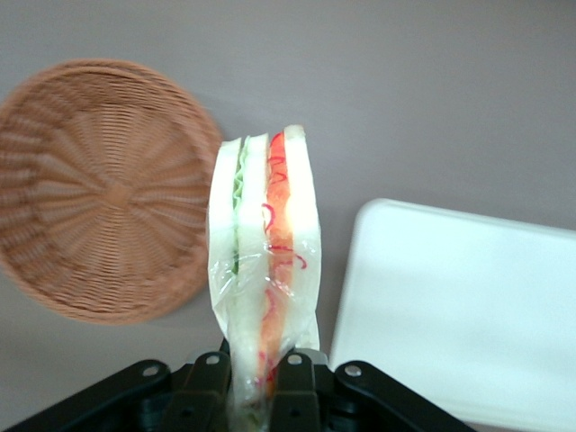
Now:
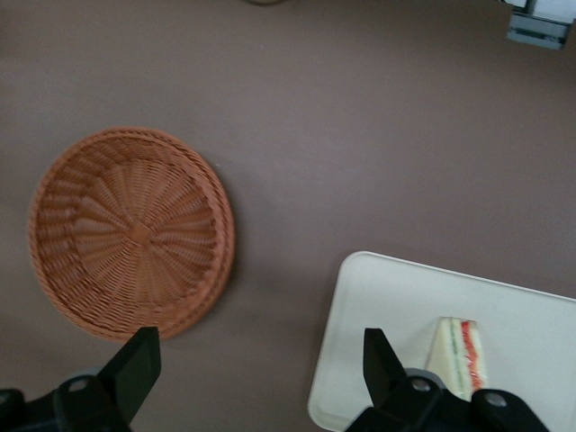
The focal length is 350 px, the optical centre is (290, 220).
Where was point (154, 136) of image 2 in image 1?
[124, 69]
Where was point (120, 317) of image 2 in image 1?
[101, 295]
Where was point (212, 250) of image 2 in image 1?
[205, 209]
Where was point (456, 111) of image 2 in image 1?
[483, 30]
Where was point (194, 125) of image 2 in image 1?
[174, 60]
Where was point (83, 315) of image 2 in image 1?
[55, 296]
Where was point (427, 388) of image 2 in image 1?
on the gripper
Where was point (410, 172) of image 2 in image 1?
[432, 106]
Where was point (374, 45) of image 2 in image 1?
out of view
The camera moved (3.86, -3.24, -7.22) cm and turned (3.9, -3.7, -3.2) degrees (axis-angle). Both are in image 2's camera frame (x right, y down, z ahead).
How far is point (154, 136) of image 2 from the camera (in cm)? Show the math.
In image 1: (124, 69)
Lens distortion: small
Without the rotation = (124, 69) rotated by (-3.9, 3.7, 3.2) degrees = (162, 92)
Disparity in y = 92 - 136 = -44 px
Pixels from centre = 92 - 220 = -128 px
Depth = (focal length * move down - pixels from centre * move ahead) / disparity = (350 * (-3.24) - (-128) * (-7.22)) / (-44) = (-1134 - 924.16) / (-44) = -2058.16 / (-44) = 46.8 cm
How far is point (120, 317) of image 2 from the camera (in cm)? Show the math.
In image 1: (101, 295)
Lens distortion: small
Without the rotation = (101, 295) rotated by (-3.9, 3.7, 3.2) degrees = (122, 307)
Disparity in y = 307 - 317 = -10 px
Pixels from centre = 307 - 220 = 87 px
Depth = (focal length * move down - pixels from centre * move ahead) / disparity = (350 * (-3.24) - 87 * (-7.22)) / (-10) = (-1134 - (-628.14)) / (-10) = -505.86 / (-10) = 50.6 cm
